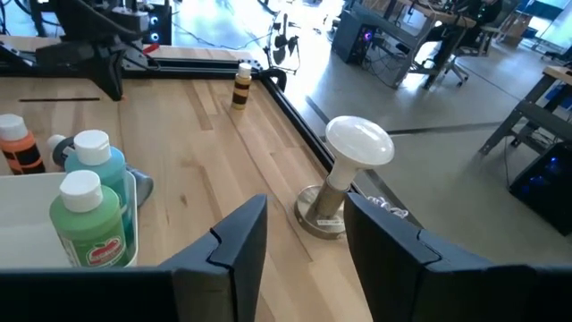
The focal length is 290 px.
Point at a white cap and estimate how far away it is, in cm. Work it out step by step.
Pixel: (80, 187)
Edges: (76, 171), (84, 211)
Span in pixels = √((84 − 76)² + (211 − 171)²) = 41 px
Physical span ≈ 3.3 cm
Distance = focal length × physical span / span in pixels = 290 × 3.3 / 41 = 23.3 cm
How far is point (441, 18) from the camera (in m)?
2.774
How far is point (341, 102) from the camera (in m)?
2.741
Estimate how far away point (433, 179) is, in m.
2.162
